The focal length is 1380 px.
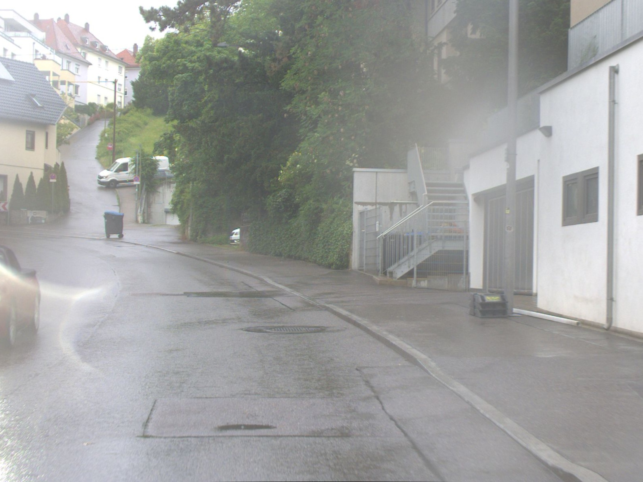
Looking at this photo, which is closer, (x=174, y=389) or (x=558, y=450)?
(x=558, y=450)

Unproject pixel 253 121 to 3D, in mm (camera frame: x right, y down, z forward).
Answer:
(-2412, -4247, 49096)

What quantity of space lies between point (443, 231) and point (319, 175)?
819cm

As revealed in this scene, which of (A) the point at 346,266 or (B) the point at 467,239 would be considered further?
(A) the point at 346,266

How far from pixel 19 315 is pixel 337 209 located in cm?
2532

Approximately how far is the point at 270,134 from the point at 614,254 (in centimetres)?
3306

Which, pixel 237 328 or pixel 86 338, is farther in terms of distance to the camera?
pixel 237 328

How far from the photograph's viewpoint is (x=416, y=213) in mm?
38183

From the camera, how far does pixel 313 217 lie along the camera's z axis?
42978 millimetres

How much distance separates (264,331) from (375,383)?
620cm

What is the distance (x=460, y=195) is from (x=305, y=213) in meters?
11.8

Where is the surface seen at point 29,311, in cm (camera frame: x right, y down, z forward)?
(-353, 84, 1665)

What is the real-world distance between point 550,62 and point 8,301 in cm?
2595

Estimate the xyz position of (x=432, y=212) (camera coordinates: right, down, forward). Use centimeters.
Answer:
(279, -71, 3466)

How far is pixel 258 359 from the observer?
50.2 feet

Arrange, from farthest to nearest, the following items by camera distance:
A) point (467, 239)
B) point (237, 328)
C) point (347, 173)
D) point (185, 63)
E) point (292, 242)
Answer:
1. point (185, 63)
2. point (292, 242)
3. point (347, 173)
4. point (467, 239)
5. point (237, 328)

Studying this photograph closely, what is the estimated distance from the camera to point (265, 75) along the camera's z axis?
166 ft

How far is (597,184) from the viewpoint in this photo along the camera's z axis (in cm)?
1898

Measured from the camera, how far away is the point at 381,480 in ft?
26.7

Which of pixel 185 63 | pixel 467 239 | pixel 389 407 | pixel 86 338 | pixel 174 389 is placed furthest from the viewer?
pixel 185 63

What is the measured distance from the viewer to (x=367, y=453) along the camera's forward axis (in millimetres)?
9035

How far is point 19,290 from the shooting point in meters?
16.3

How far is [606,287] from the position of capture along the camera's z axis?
1833cm
